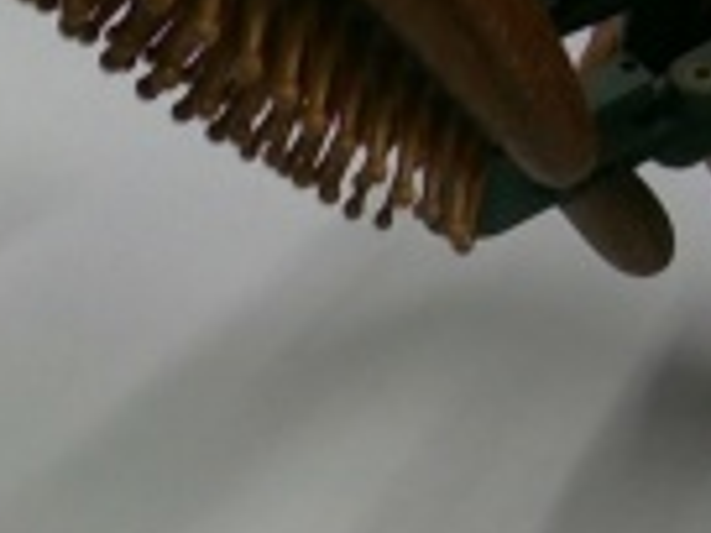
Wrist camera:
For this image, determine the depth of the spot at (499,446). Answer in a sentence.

It's about 302 mm away.

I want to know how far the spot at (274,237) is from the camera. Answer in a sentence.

I'd say 353 mm.

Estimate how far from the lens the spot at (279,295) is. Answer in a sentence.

It's 331 mm away.

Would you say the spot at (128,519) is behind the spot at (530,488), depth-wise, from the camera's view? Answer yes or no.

No

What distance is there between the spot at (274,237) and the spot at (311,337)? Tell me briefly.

Somewhere around 46 mm.

